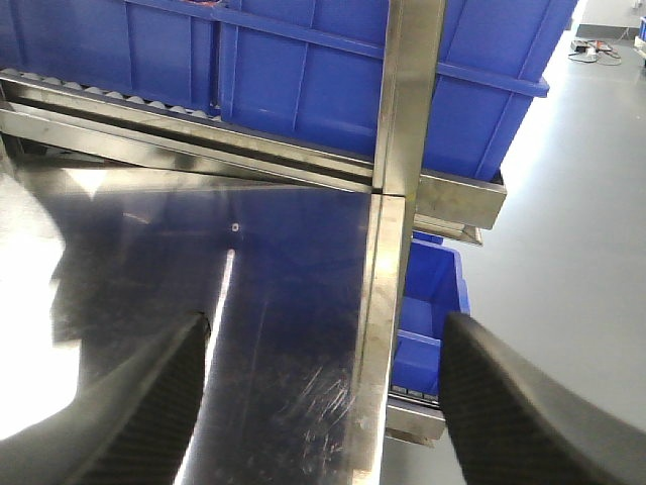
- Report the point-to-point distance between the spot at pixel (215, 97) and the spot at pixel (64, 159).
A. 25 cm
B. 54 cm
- A.
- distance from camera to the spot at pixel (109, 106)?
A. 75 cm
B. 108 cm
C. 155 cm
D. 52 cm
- A.
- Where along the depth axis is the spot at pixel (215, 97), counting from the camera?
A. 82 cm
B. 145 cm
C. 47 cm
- A.
